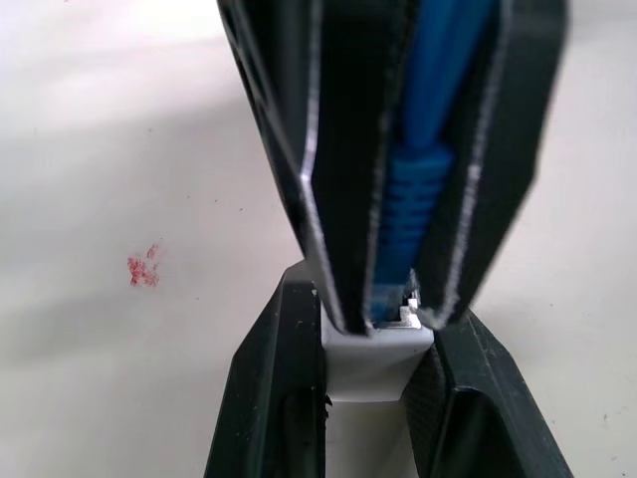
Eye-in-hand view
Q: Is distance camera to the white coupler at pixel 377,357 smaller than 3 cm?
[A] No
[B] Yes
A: A
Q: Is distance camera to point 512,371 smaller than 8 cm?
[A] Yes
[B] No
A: A
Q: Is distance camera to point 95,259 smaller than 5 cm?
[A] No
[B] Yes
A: A
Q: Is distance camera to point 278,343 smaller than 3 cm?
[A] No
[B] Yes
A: A
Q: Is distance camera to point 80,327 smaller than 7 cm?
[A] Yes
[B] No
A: B
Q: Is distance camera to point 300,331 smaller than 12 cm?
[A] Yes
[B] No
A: A
